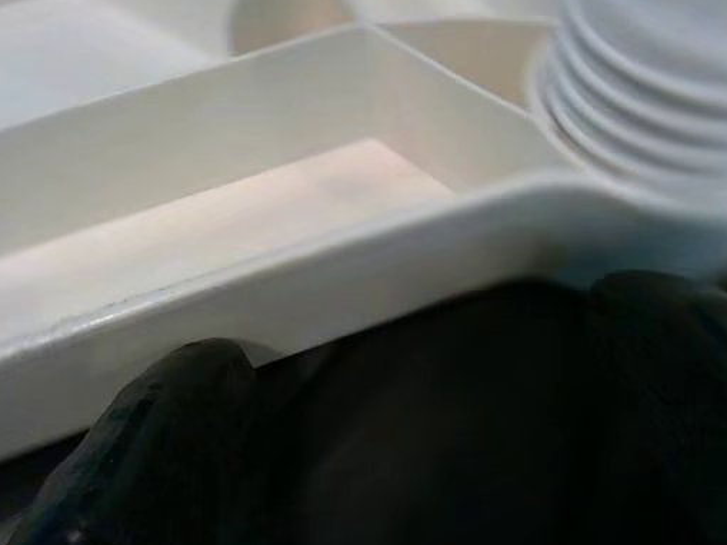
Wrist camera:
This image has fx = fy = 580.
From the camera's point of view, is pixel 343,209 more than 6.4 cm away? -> yes
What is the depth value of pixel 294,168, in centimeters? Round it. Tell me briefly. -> From the viewpoint of this photo, pixel 294,168 is 15 cm away.
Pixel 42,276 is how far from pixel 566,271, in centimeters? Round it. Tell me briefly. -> Pixel 566,271 and pixel 42,276 are 11 cm apart.
